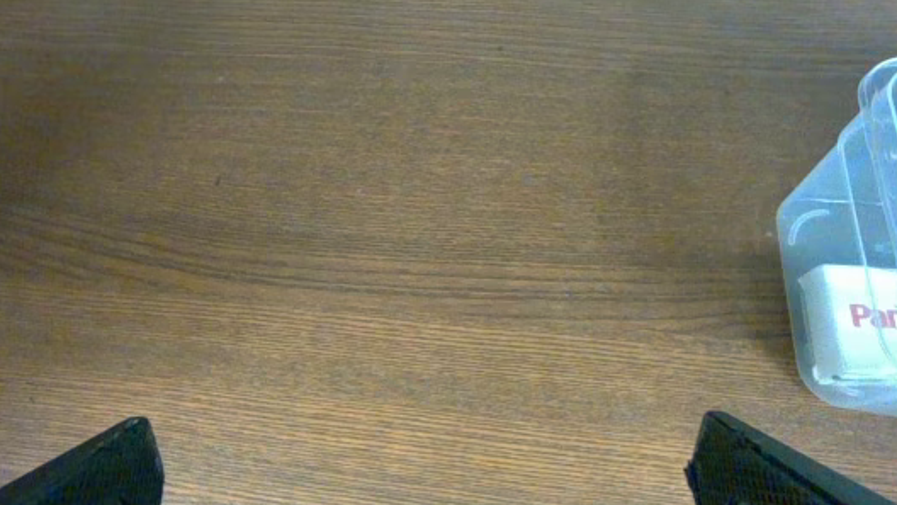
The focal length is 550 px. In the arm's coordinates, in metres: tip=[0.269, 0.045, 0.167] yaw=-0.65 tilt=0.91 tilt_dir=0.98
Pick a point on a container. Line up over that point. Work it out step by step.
Container: at (865, 310)
Where the gripper would land: (455, 490)
Error right in the image ≈ 0.191 m
Error up in the image ≈ 0.075 m
Image right, in the arm's axes = (cos(yaw), sin(yaw)) = (cos(-0.65), sin(-0.65)) = (0.796, -0.605)
Image up, in the arm's axes = (-sin(yaw), cos(yaw)) = (0.605, 0.796)
Move = error right × image right + error up × image up = 0.191 × (0.796, -0.605) + 0.075 × (0.605, 0.796) = (0.197, -0.056) m
New position = tip + move = (0.269, 0.045) + (0.197, -0.056) = (0.466, -0.011) m
Length of the move = √(0.197² + (-0.056)²) = 0.205 m
Lined up before the move (within 0.02 m)? 0.205 ≥ 0.02, so no
